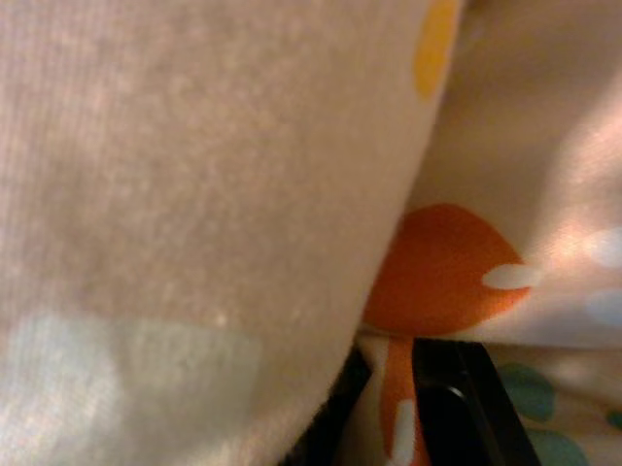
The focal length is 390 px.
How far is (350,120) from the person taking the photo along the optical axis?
5.9cm

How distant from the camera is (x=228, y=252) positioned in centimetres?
5.5

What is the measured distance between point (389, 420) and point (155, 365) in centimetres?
3.8

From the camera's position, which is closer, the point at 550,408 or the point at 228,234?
the point at 228,234

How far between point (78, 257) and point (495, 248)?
66 mm

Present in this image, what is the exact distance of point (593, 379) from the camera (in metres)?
0.082

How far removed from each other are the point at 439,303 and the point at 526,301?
0.015 meters

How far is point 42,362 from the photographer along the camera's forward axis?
55mm

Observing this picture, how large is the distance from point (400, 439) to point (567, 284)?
0.126ft

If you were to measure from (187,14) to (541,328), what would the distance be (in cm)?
7.6

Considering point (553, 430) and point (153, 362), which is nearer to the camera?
point (153, 362)

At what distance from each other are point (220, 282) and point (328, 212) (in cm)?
1.9

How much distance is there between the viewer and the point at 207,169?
5.5 centimetres

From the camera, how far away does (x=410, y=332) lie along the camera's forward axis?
72mm

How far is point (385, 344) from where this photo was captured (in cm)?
7.1

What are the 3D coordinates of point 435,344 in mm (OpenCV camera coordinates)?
(23, 21, 71)

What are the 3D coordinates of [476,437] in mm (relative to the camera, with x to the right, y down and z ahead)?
(26, 33, 61)

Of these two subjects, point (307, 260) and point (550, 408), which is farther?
point (550, 408)

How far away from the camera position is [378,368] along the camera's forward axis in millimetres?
68

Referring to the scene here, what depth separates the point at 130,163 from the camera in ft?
0.178

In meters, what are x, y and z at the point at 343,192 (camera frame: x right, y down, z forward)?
(0.005, -0.005, 0.061)
